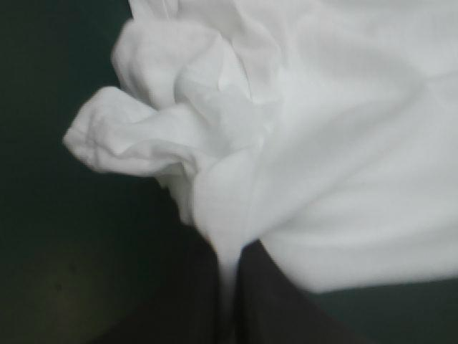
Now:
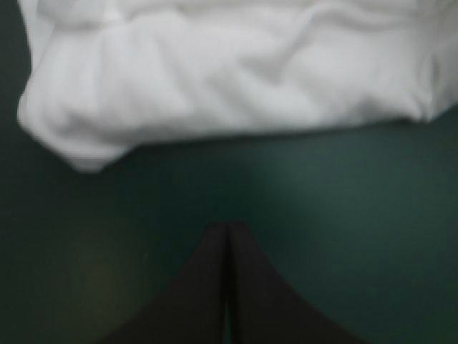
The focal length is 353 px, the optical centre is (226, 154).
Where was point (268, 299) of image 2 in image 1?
on the gripper
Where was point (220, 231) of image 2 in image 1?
on the gripper
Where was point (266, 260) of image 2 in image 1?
on the gripper
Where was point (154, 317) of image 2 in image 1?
on the gripper
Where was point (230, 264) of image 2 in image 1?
on the gripper
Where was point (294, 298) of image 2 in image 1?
on the gripper
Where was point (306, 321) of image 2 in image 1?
on the gripper
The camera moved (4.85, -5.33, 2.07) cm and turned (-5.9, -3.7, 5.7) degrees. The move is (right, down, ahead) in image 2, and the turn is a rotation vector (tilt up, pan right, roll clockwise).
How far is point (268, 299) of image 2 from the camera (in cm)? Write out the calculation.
Match in image 1: it moves with the camera, so can't triangulate
Depth by eye ≈ 7.3 cm
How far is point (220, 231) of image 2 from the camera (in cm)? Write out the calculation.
Match in image 1: it moves with the camera, so can't triangulate
Depth by eye ≈ 10.7 cm
